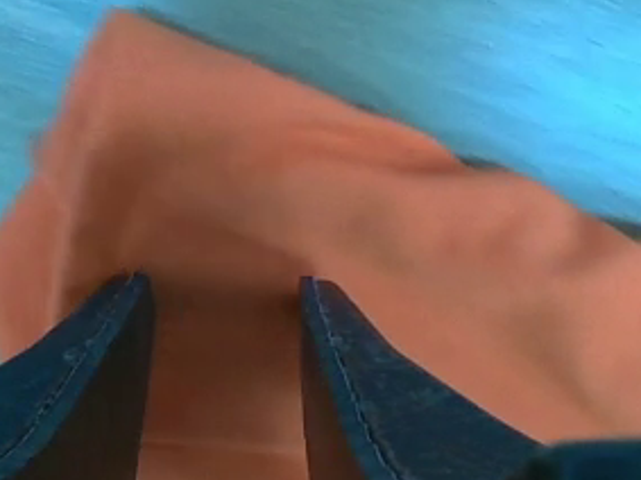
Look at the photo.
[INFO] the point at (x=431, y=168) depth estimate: 0.15 meters.
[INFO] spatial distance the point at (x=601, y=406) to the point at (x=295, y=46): 0.09 meters.
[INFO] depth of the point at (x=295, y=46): 0.15 meters.
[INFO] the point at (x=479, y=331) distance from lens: 0.16 meters.
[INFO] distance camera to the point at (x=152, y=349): 0.15 meters.
